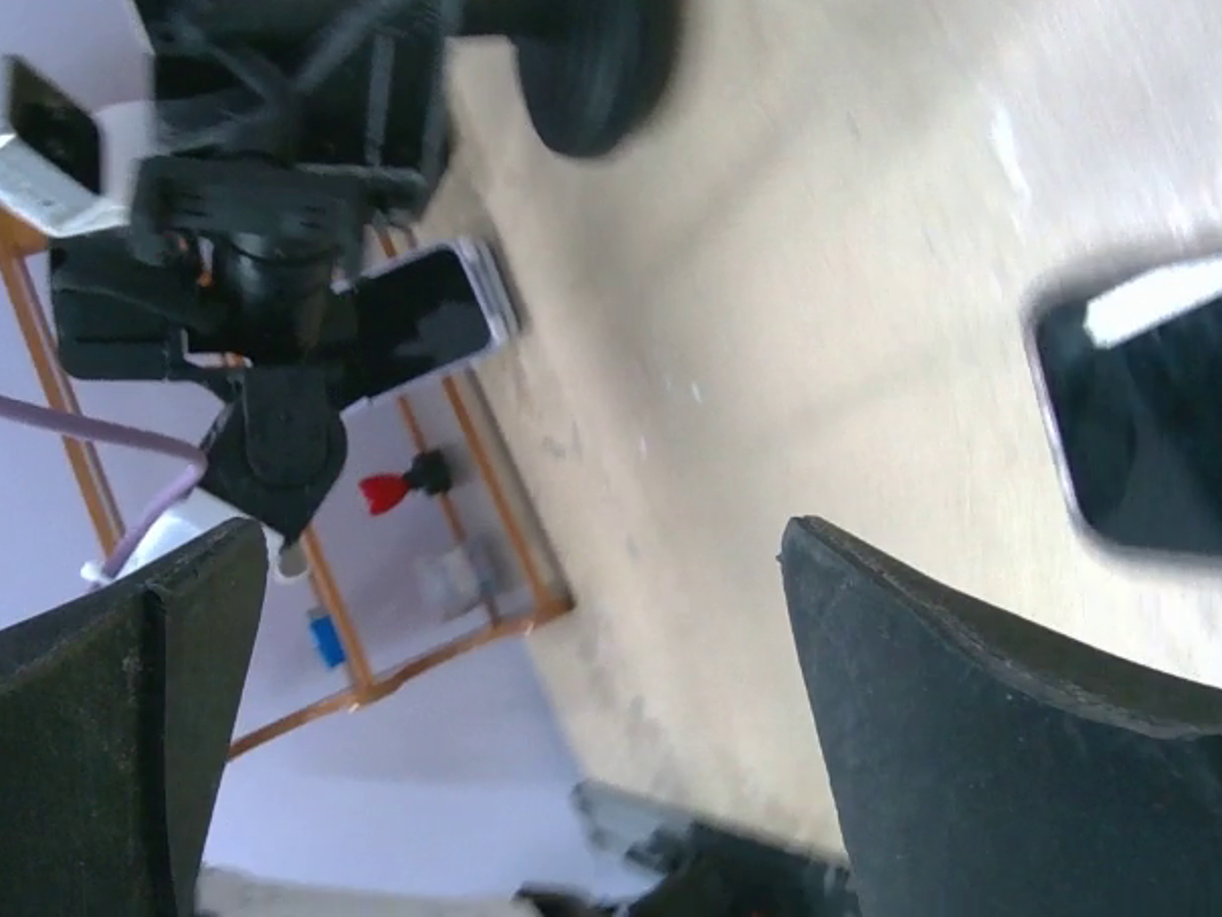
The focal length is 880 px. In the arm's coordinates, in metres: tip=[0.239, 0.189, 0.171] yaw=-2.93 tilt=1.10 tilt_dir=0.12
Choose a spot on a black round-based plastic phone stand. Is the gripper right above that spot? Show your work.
Black round-based plastic phone stand: at (584, 19)
Going straight down, the gripper lands at: (1147, 281)
Error right in the image ≈ -0.207 m
Error up in the image ≈ -0.006 m (measured parallel to the ground, though from here the point appears above the landing spot)
Image right, in the arm's axes = (cos(yaw), sin(yaw)) = (cos(-2.93), sin(-2.93)) = (-0.978, -0.210)
Image up, in the arm's axes = (-sin(yaw), cos(yaw)) = (0.210, -0.978)
Move = error right * image right + error up * image up = -0.207 * (-0.978, -0.210) + (-0.006) * (0.210, -0.978) = (0.201, 0.049) m
Goal = tip + move = (0.239, 0.189) + (0.201, 0.049) = (0.440, 0.238) m
Distance to move = sqrt(0.201^2 + 0.049^2) = 0.207 m
Lined up (within 0.02 m)? 0.207 >= 0.02, so no
